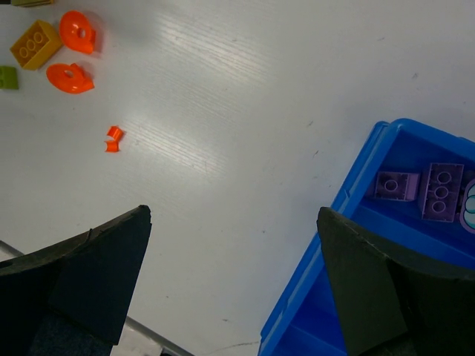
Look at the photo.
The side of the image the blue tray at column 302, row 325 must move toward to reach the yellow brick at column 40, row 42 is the left.
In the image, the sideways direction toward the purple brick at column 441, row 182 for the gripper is right.
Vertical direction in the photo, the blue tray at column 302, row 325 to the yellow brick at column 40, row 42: up.
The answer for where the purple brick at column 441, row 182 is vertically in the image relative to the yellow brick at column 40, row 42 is down.
